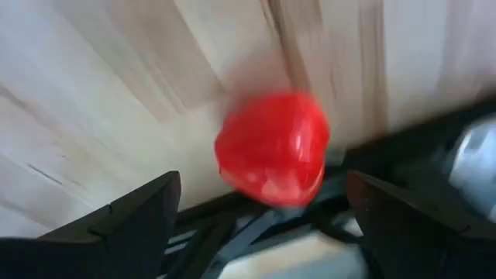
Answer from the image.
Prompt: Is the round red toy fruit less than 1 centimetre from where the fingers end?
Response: no

